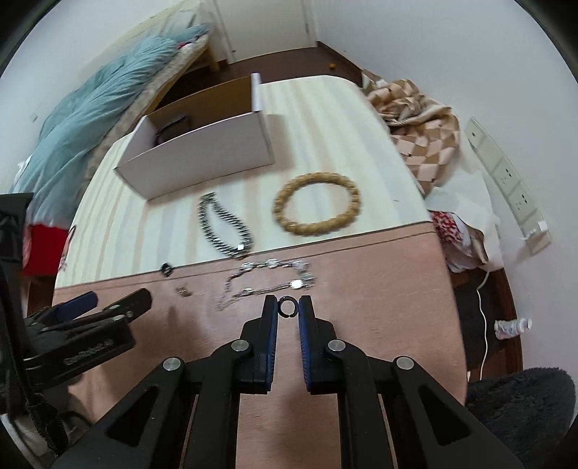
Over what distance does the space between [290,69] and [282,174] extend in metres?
1.722

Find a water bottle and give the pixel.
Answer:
(513, 327)

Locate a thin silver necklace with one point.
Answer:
[267, 278]

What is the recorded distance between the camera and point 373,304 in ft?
0.518

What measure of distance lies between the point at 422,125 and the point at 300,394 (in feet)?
2.469

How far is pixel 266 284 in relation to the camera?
17.9 cm

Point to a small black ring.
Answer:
[288,307]

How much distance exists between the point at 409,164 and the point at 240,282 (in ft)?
1.894

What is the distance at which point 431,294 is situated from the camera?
0.497 feet

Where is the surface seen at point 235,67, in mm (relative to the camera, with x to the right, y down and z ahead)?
(-505, -1722, 1598)

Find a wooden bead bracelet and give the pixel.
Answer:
[316, 204]

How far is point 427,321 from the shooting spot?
0.143m

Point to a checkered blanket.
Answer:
[415,119]

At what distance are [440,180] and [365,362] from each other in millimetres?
655

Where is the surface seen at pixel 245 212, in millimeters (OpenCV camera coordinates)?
(-41, -32, 214)

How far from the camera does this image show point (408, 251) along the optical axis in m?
0.171

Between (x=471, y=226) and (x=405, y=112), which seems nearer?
(x=471, y=226)

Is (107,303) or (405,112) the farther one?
(405,112)

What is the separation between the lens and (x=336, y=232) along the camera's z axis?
0.189m

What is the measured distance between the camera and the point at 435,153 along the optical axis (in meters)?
0.495

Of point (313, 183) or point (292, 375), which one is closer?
point (292, 375)

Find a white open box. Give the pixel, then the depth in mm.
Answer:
(202,155), 208 mm

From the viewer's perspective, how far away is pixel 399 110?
55.5 centimetres
